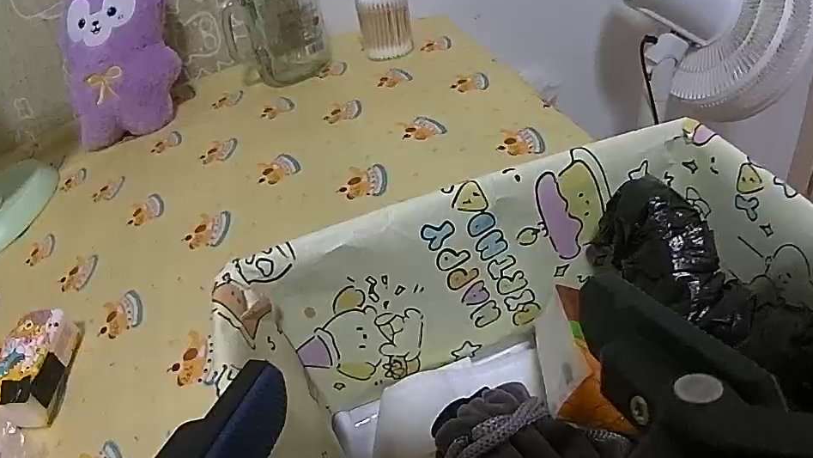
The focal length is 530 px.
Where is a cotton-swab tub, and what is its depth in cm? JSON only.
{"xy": [385, 21], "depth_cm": 51.4}
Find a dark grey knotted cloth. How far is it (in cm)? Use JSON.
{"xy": [520, 453], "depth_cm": 13.7}
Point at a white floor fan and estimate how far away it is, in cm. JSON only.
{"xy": [726, 23], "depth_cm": 60.6}
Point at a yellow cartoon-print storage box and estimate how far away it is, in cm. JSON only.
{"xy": [391, 238], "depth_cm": 17.0}
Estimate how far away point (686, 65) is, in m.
0.666
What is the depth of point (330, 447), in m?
0.173
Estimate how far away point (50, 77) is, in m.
0.468
